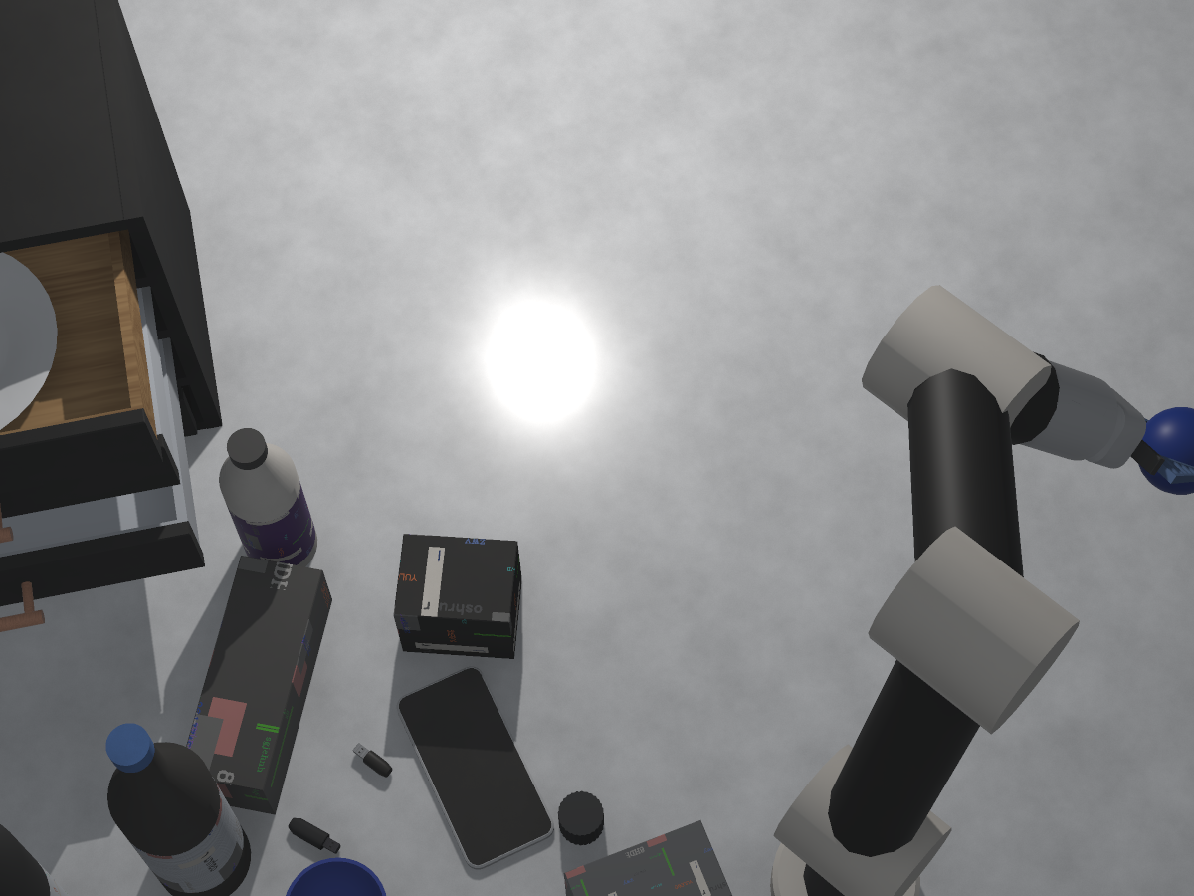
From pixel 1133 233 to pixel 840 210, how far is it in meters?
0.266

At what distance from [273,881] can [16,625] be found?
287mm

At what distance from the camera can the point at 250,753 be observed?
1760 mm

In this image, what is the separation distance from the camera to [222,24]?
2137 millimetres

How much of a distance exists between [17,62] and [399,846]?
2.233ft

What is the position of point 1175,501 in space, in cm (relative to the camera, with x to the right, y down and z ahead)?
(49.5, 4.6, 191.5)

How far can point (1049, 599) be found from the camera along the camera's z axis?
1.368 meters

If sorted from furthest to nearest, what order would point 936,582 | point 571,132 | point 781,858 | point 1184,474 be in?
point 571,132
point 781,858
point 1184,474
point 936,582

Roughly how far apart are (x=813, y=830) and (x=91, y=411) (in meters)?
0.612

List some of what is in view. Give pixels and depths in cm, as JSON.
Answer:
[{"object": "box", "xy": [458, 595], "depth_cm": 179.4}]

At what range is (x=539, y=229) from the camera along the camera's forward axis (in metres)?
2.037

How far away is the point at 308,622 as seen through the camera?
180.7 centimetres

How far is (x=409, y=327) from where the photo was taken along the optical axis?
1996 mm

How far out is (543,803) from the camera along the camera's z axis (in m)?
1.802

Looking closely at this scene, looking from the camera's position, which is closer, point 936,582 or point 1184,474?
point 936,582

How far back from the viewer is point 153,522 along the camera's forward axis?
1808 millimetres

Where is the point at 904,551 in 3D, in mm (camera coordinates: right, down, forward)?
(261, 87, 1899)

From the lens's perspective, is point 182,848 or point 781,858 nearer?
point 182,848
